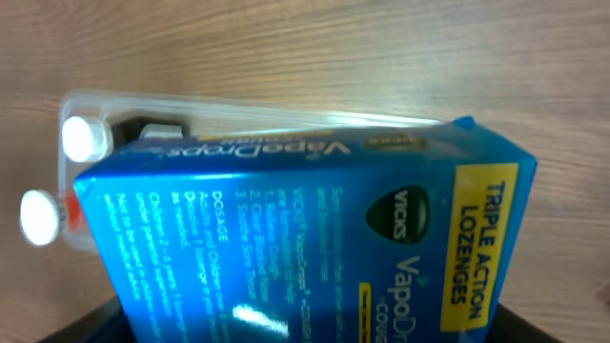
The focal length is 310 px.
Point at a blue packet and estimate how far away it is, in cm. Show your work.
Location: (325, 234)
Edges: (95, 240), (518, 228)
Size in pixels = √((518 − 95)² + (240 − 228)²) = 423 px
Real size ≈ 7.7 cm
Depth = focal length × real size / size in pixels = 310 × 7.7 / 423 = 5.6 cm
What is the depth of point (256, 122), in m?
0.322
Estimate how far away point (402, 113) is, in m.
0.285
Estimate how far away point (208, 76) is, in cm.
33.2
